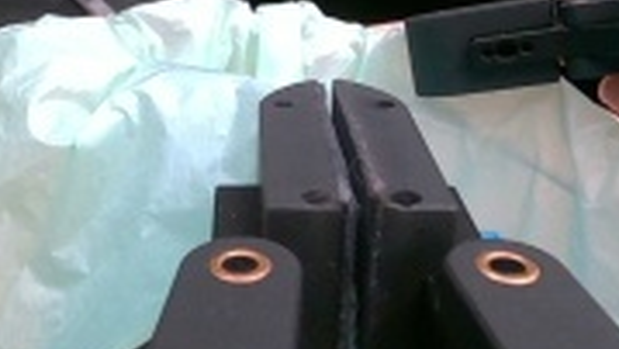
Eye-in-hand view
closest to cam between the surface at (105, 267) and the surface at (347, 167)? The surface at (347, 167)
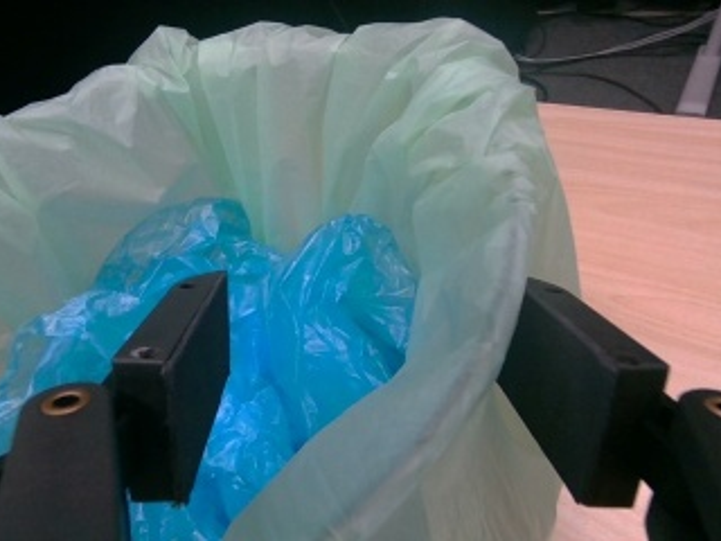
closest to cam between the surface at (695, 109) and the surface at (61, 280)? The surface at (61, 280)
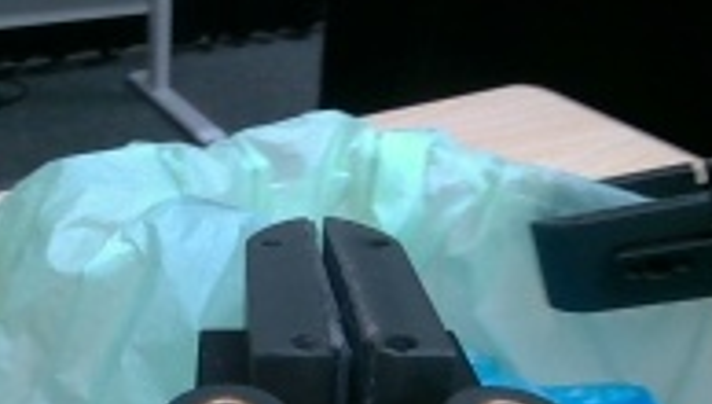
closest to cam between the surface at (229, 369) and the surface at (710, 295)? The surface at (229, 369)
